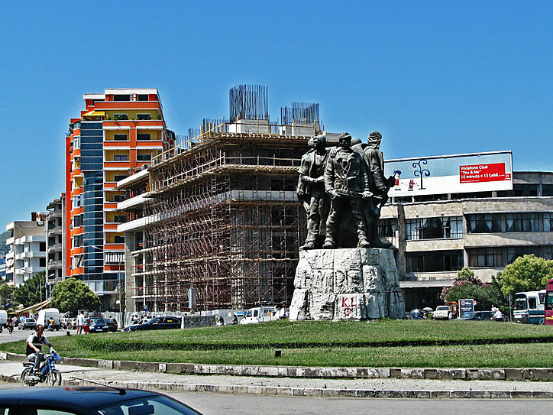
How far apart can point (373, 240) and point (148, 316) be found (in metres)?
33.3

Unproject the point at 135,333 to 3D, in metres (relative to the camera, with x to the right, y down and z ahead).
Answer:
(-5.87, 5.25, 31.13)

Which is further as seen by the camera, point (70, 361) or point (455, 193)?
point (455, 193)

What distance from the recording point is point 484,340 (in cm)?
2062

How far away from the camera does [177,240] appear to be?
63594 millimetres

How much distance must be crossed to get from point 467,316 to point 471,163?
2273 cm

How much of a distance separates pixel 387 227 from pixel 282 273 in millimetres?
15638

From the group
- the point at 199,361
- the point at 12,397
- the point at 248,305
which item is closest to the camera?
the point at 12,397

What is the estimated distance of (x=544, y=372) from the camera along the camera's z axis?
14.6m

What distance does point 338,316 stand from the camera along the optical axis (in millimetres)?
25392

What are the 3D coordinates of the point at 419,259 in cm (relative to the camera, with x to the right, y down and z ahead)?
(1291, 468, 6750)

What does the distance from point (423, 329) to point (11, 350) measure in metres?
14.5

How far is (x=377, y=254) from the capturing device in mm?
25624

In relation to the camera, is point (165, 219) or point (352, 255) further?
point (165, 219)

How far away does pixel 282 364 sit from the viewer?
55.4 feet

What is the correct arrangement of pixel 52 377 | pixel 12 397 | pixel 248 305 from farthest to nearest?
1. pixel 248 305
2. pixel 52 377
3. pixel 12 397

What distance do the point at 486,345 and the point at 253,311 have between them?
27.9 metres

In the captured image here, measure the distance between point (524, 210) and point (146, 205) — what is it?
1418 inches

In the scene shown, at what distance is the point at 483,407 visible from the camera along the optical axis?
1205cm

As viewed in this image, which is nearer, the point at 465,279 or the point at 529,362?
the point at 529,362

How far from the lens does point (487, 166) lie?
2667 inches

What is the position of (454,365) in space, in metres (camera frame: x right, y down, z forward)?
(3.71, 3.29, 15.57)

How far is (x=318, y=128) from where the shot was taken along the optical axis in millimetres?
59321
